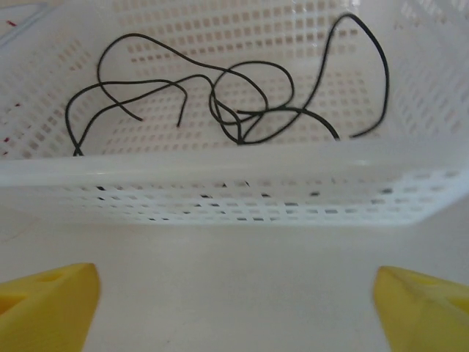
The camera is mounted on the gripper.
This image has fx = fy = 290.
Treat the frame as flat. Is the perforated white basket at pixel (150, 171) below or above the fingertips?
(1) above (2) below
1
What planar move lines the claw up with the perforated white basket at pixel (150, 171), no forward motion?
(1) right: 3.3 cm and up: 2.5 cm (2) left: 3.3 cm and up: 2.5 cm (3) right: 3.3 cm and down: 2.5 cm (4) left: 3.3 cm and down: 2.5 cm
2
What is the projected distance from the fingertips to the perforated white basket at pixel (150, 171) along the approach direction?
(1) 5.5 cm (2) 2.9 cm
2
